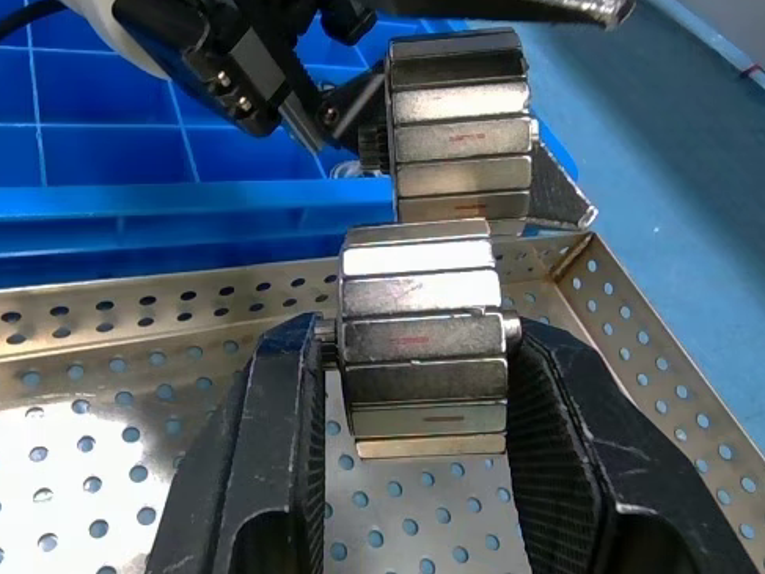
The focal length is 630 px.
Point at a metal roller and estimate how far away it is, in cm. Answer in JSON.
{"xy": [420, 349], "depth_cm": 8.2}
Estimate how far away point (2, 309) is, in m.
0.203
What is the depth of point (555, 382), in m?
0.077
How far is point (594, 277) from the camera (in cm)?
32.0
